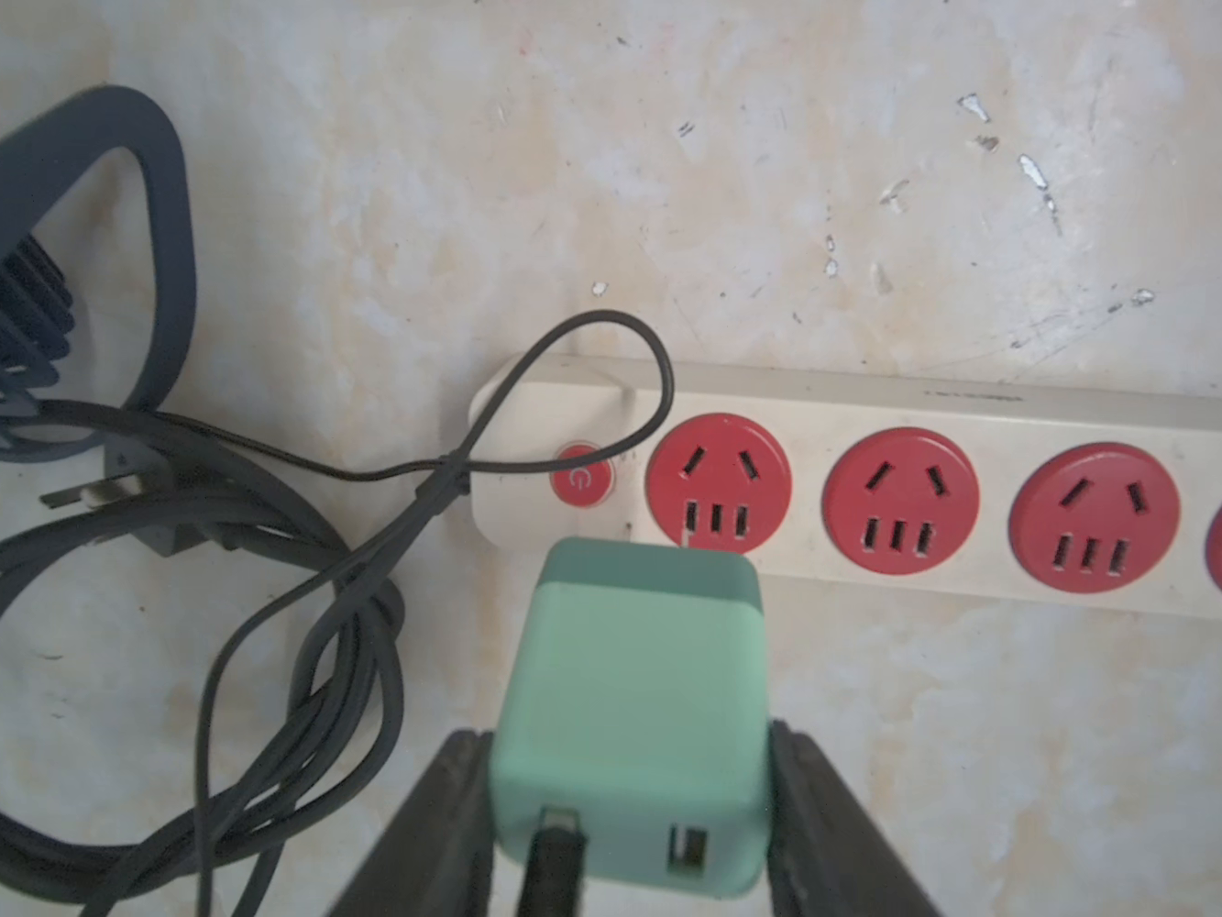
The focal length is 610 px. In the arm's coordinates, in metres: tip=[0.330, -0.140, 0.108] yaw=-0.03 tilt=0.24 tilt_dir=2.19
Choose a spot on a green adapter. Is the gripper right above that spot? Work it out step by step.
Green adapter: pixel (633, 654)
Spot straight below the gripper: (609, 745)
Error right in the image ≈ 0.004 m
Error up in the image ≈ 0.013 m
Image right, in the arm's axes = (cos(yaw), sin(yaw)) = (cos(-0.03), sin(-0.03)) = (1.000, -0.030)
Image up, in the arm's axes = (-sin(yaw), cos(yaw)) = (0.030, 1.000)
Move = error right · image right + error up · image up = 0.004 · (1.000, -0.030) + 0.013 · (0.030, 1.000) = (0.004, 0.013) m
New position = tip + move = (0.330, -0.140) + (0.004, 0.013) = (0.334, -0.127) m
Length of the move = √(0.004² + 0.013²) = 0.014 m
Lined up (within 0.02 m)? 0.014 < 0.02, so yes
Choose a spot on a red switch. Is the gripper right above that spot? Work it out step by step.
Red switch: pixel (581, 478)
Spot straight below the gripper: (609, 745)
Error right in the image ≈ -0.016 m
Error up in the image ≈ 0.012 m
Image right, in the arm's axes = (cos(yaw), sin(yaw)) = (cos(-0.03), sin(-0.03)) = (1.000, -0.030)
Image up, in the arm's axes = (-sin(yaw), cos(yaw)) = (0.030, 1.000)
Move = error right · image right + error up · image up = -0.016 · (1.000, -0.030) + 0.012 · (0.030, 1.000) = (-0.016, 0.012) m
New position = tip + move = (0.330, -0.140) + (-0.016, 0.012) = (0.314, -0.128) m
Length of the move = √((-0.016)² + 0.012²) = 0.02000 m
Lined up (within 0.02 m)? 0.02000 ≥ 0.02, so no
